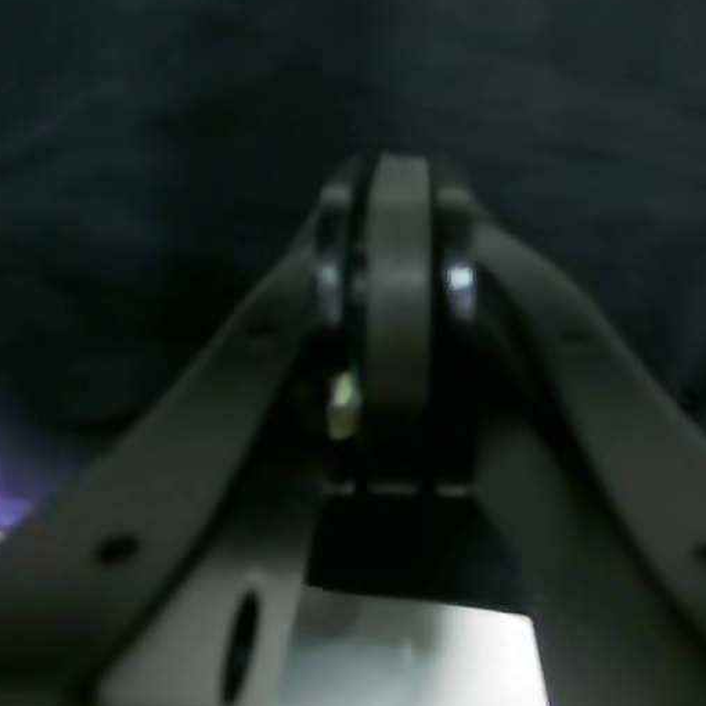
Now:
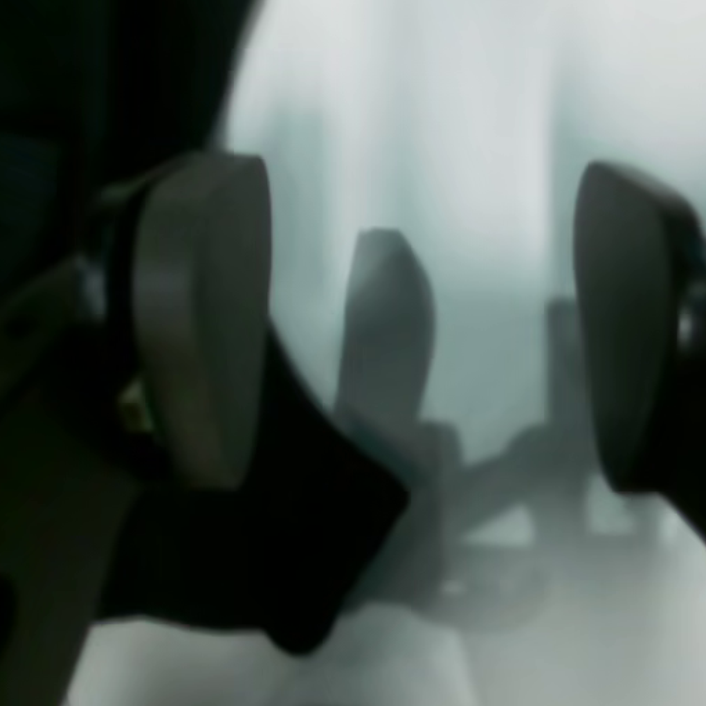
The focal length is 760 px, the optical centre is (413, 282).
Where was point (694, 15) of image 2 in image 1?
out of view
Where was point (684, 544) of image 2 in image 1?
out of view
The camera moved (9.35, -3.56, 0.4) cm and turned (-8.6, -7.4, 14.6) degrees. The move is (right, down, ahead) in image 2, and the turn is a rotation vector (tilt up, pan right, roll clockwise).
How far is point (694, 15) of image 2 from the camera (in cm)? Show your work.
Same point in image 1: out of view, so can't triangulate
Estimated depth ≈ 15.7 cm
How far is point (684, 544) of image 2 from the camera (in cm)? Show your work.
Same point in image 1: out of view, so can't triangulate
Estimated depth ≈ 17.3 cm
